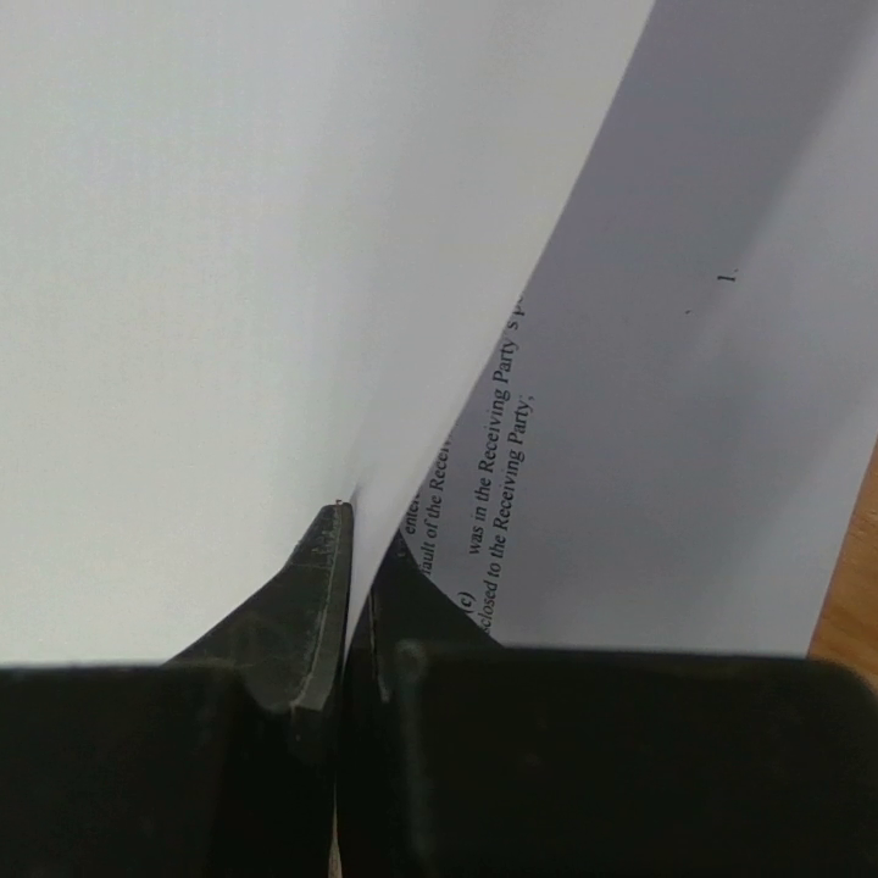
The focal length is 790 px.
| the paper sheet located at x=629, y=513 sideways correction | Right by 0.048m. |
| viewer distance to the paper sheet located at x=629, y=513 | 0.134m. |
